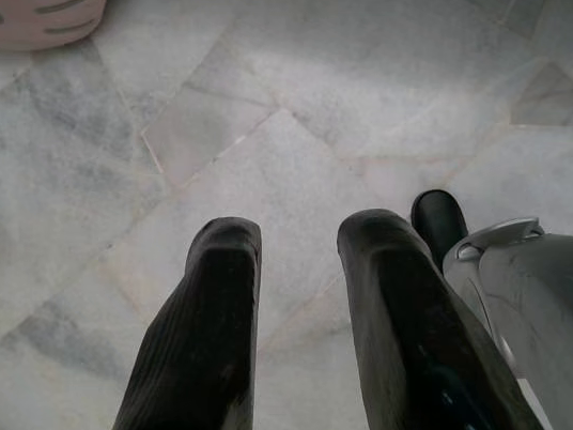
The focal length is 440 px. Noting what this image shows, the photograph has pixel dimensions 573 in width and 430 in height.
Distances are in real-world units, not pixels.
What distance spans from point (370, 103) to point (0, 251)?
0.629 meters

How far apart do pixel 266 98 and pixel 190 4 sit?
0.616ft

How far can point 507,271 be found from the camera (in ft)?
0.853

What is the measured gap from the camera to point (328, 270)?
0.633m

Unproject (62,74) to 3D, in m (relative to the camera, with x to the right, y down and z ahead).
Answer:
(-0.355, -0.223, 0.668)

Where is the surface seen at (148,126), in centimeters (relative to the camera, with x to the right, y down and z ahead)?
(-21.2, -13.5, 65.5)

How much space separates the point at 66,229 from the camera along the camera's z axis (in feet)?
2.211

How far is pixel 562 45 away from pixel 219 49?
479 millimetres

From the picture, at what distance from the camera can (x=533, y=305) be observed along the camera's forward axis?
205mm

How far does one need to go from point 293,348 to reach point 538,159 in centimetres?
43.3

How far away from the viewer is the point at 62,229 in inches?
26.57

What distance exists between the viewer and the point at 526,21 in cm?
59.8

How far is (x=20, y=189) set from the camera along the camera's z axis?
681mm

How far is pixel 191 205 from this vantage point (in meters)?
0.650

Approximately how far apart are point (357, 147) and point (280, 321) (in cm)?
27.7

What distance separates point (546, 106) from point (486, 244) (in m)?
0.382

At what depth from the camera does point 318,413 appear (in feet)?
2.114

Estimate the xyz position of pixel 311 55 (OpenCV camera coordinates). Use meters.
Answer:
(0.036, -0.233, 0.629)
